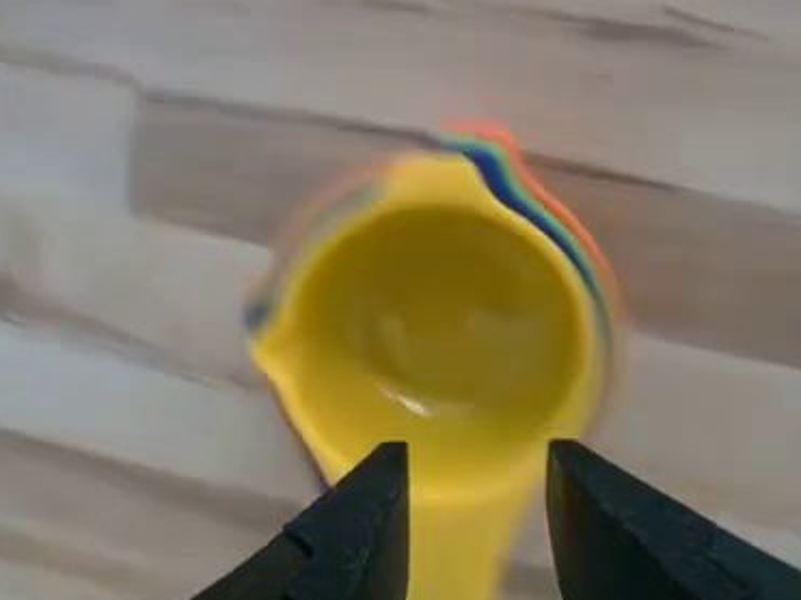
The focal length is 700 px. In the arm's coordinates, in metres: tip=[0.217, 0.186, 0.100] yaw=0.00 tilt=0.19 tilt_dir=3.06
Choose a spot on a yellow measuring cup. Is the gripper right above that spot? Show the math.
Yellow measuring cup: pixel (422, 318)
Where the gripper would land: (515, 319)
Offset right in the image ~ -0.025 m
Offset up in the image ~ -0.002 m
Image right, in the arm's axes = (cos(yaw), sin(yaw)) = (cos(0.00), sin(0.00)) = (1.000, 0.000)
Image up, in the arm's axes = (-sin(yaw), cos(yaw)) = (0.000, 1.000)
Move = offset right * image right + offset up * image up = -0.025 * (1.000, 0.000) + (-0.002) * (0.000, 1.000) = (-0.025, -0.002) m
Target = tip + move = (0.217, 0.186) + (-0.025, -0.002) = (0.192, 0.184) m
Length of the move = sqrt((-0.025)**2 + (-0.002)**2) = 0.025 m
Lined up (within 0.02 m)? 0.025 >= 0.02, so no
